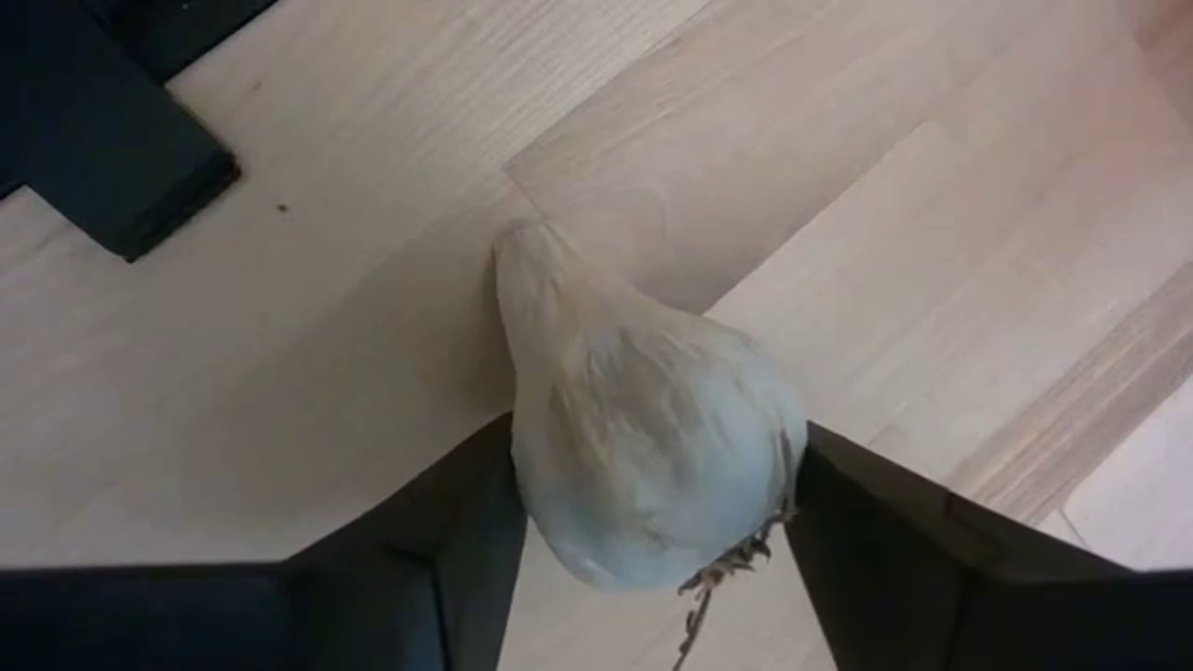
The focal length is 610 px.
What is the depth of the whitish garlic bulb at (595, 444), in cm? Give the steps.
True size: about 4.0 cm
Opposite edges: (536, 521), (697, 316)
Size in the image = sqrt((697 - 536)^2 + (521 - 316)^2) = 261 px
Distance = focal length * true size / size in the image = 610 * 4.0 / 261 = 9.3 cm
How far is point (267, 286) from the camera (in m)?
0.110
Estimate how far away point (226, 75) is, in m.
0.107
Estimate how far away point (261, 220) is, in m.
0.109
